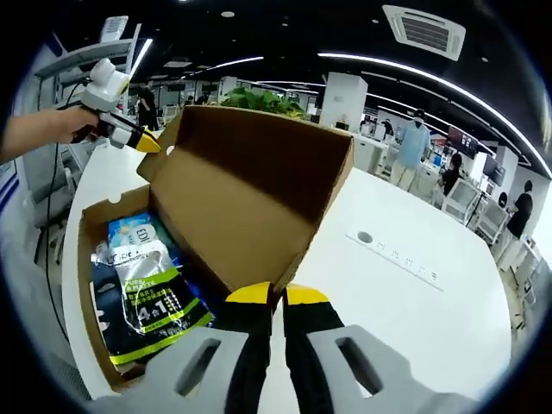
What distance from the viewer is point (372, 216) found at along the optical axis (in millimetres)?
476

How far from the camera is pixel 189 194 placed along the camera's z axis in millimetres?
227

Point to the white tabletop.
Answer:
(430, 303)

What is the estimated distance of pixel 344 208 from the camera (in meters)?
0.497

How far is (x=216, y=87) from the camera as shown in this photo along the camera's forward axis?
5177mm

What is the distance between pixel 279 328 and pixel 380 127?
5.560m

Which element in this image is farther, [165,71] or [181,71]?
[181,71]

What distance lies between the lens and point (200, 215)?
0.203 m

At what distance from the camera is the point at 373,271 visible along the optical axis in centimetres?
29.7

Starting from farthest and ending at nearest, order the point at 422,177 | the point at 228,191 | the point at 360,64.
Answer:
the point at 360,64 → the point at 422,177 → the point at 228,191

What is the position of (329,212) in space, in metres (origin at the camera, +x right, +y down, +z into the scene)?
(0.135, 0.023, 0.461)

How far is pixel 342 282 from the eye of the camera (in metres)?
0.272

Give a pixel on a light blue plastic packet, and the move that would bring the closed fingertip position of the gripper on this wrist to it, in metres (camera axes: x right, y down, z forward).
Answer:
(138, 237), offset (-0.238, 0.000, 0.103)

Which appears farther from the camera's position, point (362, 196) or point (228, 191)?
point (362, 196)

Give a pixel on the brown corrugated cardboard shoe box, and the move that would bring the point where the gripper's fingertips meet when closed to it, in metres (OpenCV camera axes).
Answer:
(246, 185), offset (-0.046, -0.075, 0.072)

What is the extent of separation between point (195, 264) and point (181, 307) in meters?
0.058

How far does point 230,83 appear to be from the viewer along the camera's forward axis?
5.076 meters

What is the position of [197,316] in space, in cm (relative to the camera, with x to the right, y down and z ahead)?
(-7.8, 11.1, 14.2)

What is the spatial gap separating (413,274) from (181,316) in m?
0.419

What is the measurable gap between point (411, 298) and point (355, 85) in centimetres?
579.3
